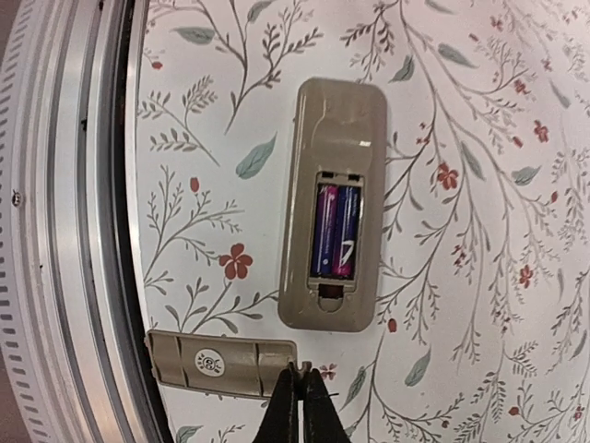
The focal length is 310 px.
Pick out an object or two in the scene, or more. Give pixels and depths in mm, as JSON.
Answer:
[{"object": "cover", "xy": [221, 363], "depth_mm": 100}, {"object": "flowered cloth", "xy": [479, 278], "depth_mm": 167}]

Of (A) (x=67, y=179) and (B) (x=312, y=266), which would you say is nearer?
(B) (x=312, y=266)

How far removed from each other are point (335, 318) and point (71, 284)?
16.5 cm

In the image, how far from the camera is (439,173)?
171 mm

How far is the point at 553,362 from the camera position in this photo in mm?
163

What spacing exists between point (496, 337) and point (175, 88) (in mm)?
257

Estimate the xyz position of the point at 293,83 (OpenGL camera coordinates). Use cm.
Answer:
(-0.1, 8.0, -17.4)

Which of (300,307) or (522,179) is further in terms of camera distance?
(522,179)

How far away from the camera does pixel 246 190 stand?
170mm

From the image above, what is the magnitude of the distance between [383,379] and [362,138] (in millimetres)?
135

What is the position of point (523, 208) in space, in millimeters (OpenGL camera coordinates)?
(150, 7, -170)

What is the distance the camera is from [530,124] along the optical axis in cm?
17.5

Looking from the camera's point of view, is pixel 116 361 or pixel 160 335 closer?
pixel 160 335

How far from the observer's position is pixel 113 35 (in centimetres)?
17.9

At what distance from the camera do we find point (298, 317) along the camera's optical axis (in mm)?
147

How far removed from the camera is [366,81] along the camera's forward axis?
0.175 meters

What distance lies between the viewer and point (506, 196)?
0.171 meters

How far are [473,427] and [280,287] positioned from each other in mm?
171
